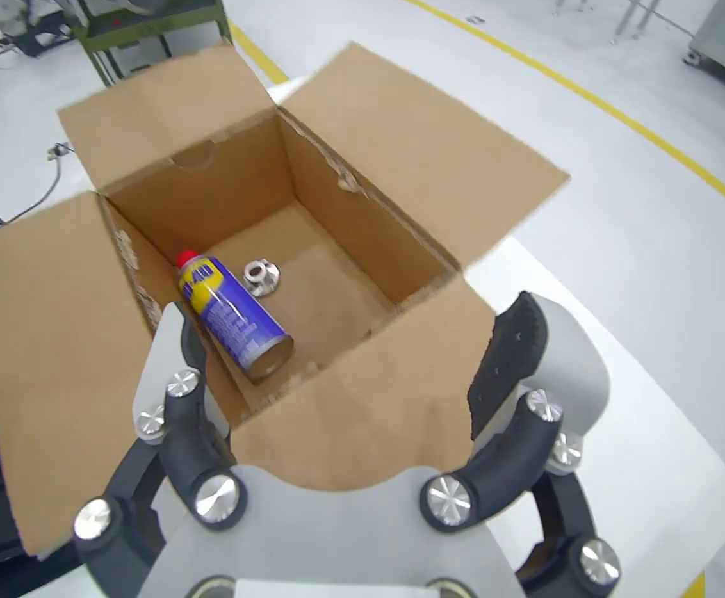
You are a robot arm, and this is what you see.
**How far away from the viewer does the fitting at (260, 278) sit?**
40.4 cm

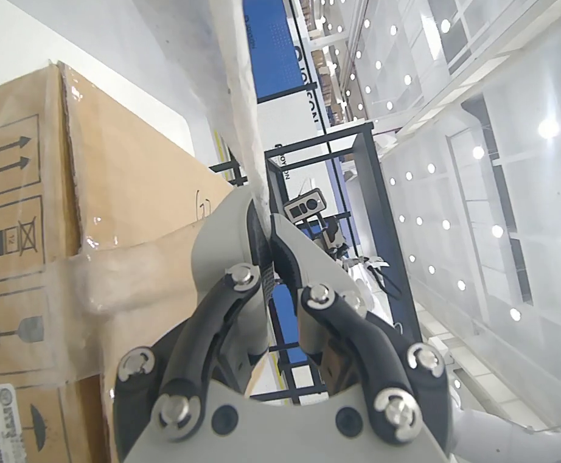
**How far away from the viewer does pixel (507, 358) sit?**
490.8 cm

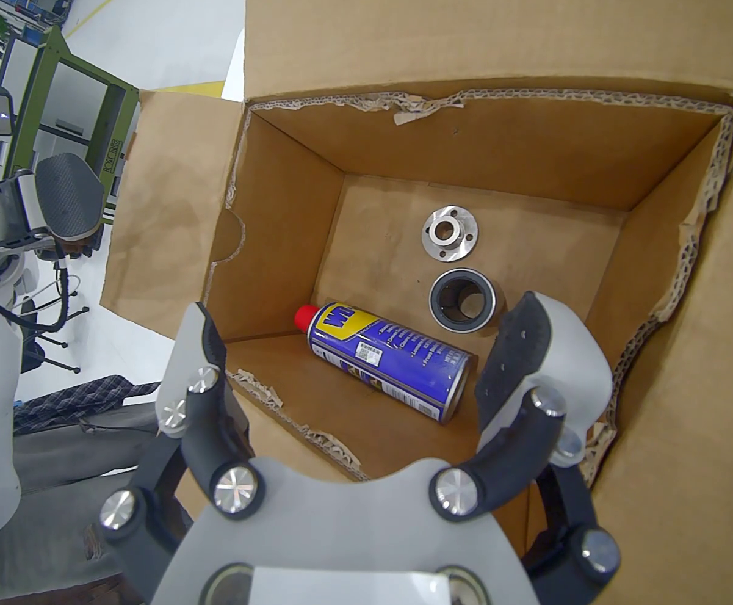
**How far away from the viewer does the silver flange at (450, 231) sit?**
29.9 cm

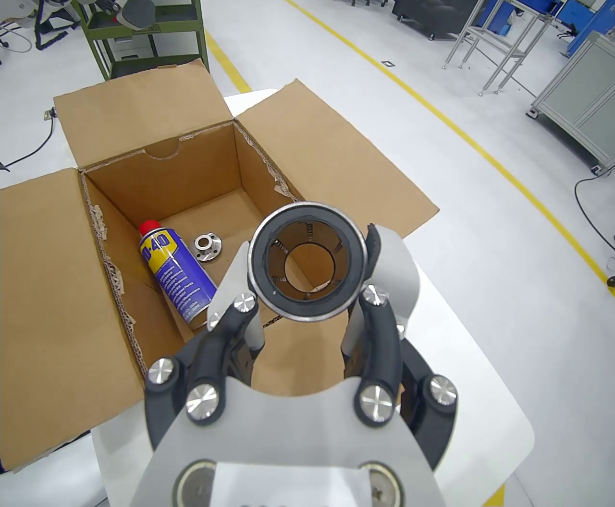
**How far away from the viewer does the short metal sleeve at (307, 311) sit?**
9.4 cm

